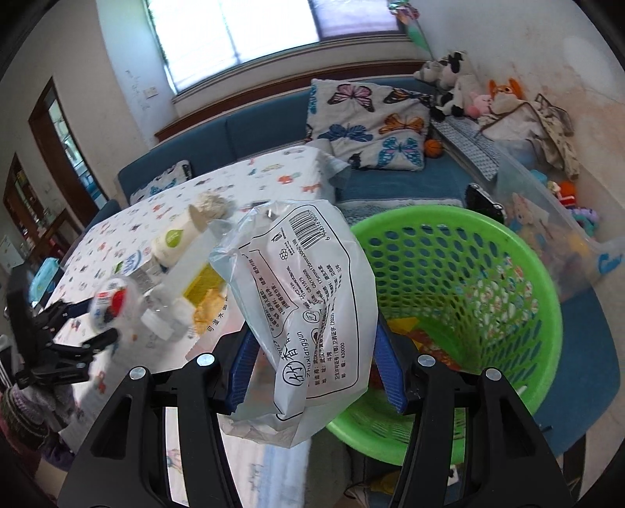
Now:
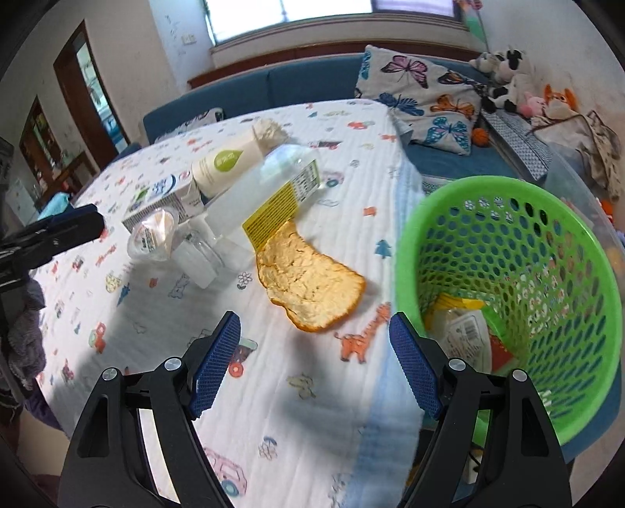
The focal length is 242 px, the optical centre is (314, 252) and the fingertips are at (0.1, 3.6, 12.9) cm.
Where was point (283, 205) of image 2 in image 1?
[213, 274]
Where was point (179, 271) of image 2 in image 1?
[148, 329]
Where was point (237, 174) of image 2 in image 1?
[183, 248]
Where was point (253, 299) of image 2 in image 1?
[194, 346]
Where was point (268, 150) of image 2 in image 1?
[209, 219]
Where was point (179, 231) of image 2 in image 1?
[146, 299]
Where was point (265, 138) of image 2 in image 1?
[204, 210]
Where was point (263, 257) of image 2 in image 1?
[197, 316]
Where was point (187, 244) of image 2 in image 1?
[150, 309]
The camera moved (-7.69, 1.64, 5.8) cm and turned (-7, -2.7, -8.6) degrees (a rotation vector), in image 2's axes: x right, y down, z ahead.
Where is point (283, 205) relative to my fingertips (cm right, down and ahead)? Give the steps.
In image 1: (213, 274)
Lens distortion: too large to triangulate
Depth ~ 20.4 cm
Right of the camera = (x - centre x) * depth / focal length = (283 - 314) * 20.4 / 242 = -2.6 cm
Down from the camera = (y - centre y) * depth / focal length = (205 - 252) * 20.4 / 242 = -4.0 cm
Offset = (right, down, depth) - fingertips = (-2.6, -4.0, 20.4) - (0.1, 3.6, 12.9) = (-2.7, -7.6, 7.5) cm
Is that point where the fingertips would close? no
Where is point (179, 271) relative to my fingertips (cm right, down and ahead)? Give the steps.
In image 1: (148, 329)
Lens distortion: too large to triangulate
Depth ~ 20.7 cm
Right of the camera ~ -13.1 cm
Down from the camera ~ 1.9 cm
Offset = (right, down, depth) - fingertips = (-13.1, 1.9, 20.7) - (0.1, 3.6, 12.9) = (-13.2, -1.7, 7.8) cm
Is that point where the fingertips would close? no
